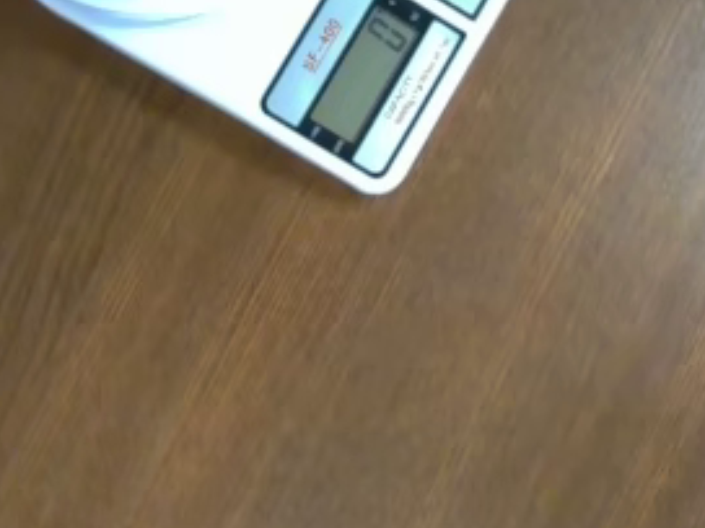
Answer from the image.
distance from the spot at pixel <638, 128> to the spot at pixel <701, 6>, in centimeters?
5.8 centimeters.
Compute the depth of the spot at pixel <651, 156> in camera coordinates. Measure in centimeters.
34.2 centimeters.
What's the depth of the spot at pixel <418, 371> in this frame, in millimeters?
340 millimeters.
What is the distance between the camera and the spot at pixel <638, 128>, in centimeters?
34.2 centimeters.
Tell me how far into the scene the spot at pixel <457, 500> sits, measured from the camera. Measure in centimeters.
34.0 centimeters.
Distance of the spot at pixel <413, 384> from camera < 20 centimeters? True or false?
False.
